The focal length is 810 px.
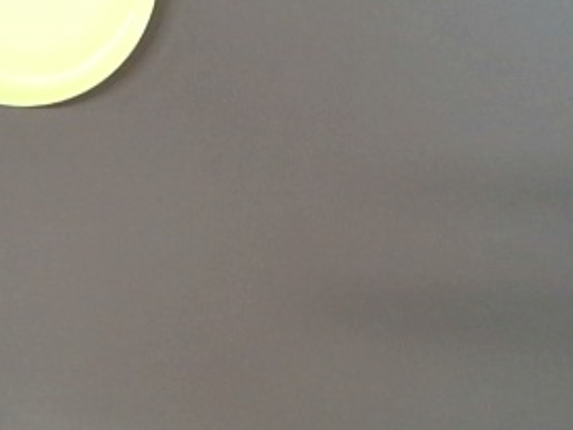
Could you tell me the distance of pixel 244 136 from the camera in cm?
56.4

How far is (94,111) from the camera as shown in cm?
54.8

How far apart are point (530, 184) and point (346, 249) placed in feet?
0.448

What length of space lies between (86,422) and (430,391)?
10.46 inches

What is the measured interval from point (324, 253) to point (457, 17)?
0.186 metres

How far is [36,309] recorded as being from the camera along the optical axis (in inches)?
22.98

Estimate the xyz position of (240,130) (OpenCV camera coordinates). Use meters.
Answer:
(-0.033, -0.059, 0.563)

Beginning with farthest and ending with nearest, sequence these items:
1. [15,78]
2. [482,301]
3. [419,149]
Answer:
[482,301]
[419,149]
[15,78]

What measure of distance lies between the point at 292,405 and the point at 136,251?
0.564 ft

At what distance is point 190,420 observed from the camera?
0.623 meters

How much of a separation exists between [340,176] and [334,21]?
0.351 ft

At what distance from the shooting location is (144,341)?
600 millimetres

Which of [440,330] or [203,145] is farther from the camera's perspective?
[440,330]

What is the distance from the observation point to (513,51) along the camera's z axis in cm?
56.8

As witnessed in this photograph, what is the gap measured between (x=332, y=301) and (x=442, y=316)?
0.274 ft

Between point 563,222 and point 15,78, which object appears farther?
point 563,222

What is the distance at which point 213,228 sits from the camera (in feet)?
1.905

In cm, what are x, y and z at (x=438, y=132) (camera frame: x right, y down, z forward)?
(10.4, -5.7, 57.8)

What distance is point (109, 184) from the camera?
1.848 ft

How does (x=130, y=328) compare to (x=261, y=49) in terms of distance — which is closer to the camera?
(x=261, y=49)

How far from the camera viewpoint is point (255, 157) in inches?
22.42

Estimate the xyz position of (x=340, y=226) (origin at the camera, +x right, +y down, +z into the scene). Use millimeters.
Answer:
(37, 8, 590)

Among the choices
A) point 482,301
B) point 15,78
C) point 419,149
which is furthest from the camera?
point 482,301
